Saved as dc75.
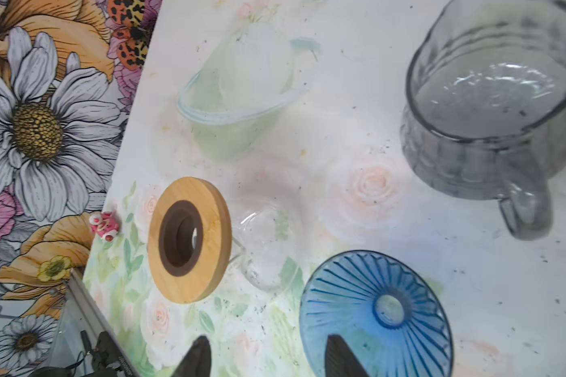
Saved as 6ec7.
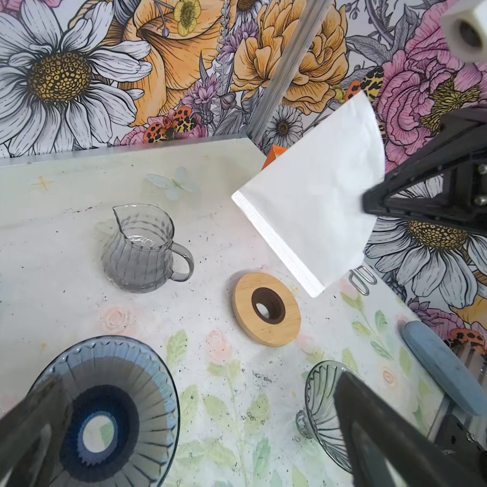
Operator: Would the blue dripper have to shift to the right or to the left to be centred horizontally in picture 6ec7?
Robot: right
